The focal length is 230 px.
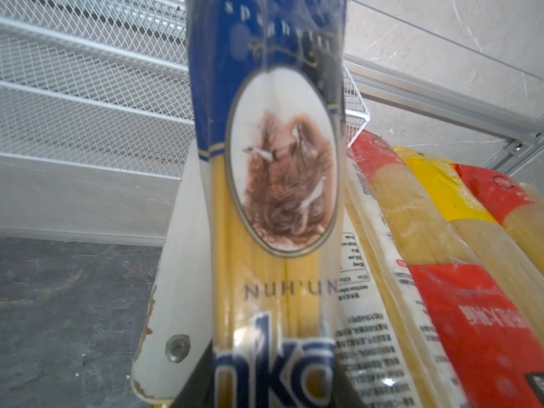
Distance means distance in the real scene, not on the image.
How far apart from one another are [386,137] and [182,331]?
423 millimetres

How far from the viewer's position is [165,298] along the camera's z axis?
0.13 metres

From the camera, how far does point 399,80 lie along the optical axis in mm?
317

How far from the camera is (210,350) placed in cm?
7.8

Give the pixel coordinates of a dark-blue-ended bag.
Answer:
(274, 176)

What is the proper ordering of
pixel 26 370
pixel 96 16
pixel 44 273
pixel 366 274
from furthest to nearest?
pixel 44 273 > pixel 26 370 > pixel 96 16 > pixel 366 274

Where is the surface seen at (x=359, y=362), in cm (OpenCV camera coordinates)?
(3.9, 6.6, 10.1)

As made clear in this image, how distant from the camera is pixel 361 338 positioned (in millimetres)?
107

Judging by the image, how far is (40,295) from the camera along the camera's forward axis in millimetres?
396

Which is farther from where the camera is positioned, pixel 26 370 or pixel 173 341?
pixel 26 370

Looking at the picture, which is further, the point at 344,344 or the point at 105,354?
the point at 105,354

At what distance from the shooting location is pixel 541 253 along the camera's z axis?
228 millimetres

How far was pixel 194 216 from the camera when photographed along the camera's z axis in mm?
175

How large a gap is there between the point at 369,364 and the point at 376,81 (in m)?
0.33

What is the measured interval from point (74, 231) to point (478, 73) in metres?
0.78

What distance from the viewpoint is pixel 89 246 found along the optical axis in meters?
0.47

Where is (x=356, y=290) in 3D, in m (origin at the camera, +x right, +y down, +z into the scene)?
(0.044, 0.042, 0.119)

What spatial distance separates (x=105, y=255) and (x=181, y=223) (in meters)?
0.42
